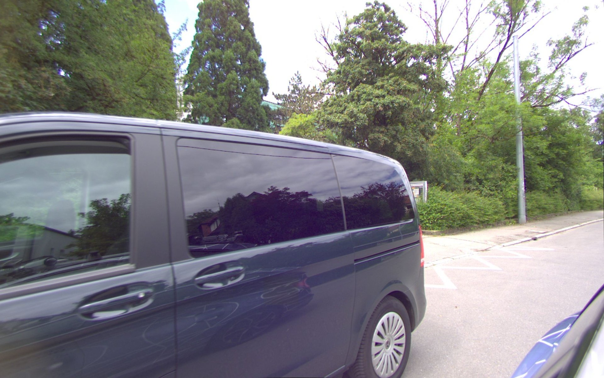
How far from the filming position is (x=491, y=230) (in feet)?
39.3

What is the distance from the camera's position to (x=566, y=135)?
19468mm

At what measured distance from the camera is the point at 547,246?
8.78m

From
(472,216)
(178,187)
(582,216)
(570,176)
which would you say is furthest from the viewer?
(570,176)

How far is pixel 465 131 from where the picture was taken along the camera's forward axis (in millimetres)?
20117

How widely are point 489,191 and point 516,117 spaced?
154 inches

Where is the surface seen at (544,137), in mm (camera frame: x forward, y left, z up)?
(19942, -15713, 2922)

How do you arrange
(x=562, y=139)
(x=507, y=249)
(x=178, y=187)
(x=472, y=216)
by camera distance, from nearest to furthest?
(x=178, y=187) < (x=507, y=249) < (x=472, y=216) < (x=562, y=139)

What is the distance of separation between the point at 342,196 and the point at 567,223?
17772 mm

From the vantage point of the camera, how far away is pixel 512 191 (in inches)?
572

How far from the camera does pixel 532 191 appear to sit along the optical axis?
694 inches

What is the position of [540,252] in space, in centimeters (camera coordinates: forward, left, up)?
(785, -609, -161)

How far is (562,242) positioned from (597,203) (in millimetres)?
21405

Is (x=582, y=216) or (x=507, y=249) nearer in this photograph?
(x=507, y=249)

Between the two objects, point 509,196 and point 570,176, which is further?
point 570,176

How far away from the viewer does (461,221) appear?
12047 millimetres

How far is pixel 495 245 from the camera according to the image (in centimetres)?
908

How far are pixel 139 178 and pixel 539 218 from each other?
20737 millimetres

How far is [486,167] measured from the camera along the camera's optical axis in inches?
627

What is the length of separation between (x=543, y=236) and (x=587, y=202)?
59.6ft

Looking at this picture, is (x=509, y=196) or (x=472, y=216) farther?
(x=509, y=196)

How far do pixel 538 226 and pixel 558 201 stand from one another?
8265 mm

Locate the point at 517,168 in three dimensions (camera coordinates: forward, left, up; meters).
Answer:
(15.24, -10.74, 0.79)
